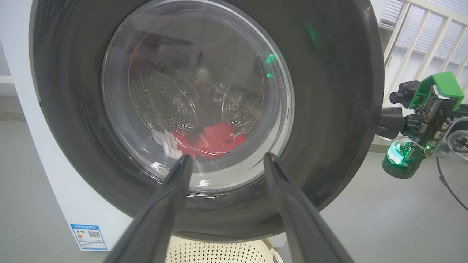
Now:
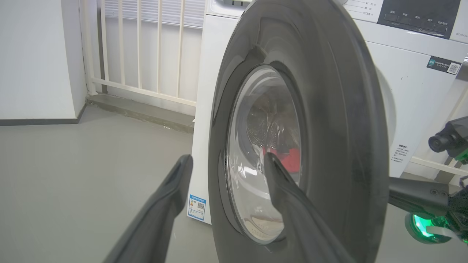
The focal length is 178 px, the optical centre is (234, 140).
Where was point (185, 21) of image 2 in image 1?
out of view
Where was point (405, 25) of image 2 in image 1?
out of view
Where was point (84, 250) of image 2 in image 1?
out of view
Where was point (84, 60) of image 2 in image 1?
out of view
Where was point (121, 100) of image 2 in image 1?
out of view
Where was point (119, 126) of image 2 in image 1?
out of view
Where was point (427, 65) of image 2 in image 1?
out of view
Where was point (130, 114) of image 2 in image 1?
out of view
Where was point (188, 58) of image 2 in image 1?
hidden
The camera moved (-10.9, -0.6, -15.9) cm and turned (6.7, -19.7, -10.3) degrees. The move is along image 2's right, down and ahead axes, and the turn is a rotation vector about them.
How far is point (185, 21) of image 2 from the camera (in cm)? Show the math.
Same point in image 1: out of view, so can't triangulate
Depth: about 126.6 cm
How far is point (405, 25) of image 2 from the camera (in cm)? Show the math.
Same point in image 1: out of view, so can't triangulate
Depth: about 35.2 cm
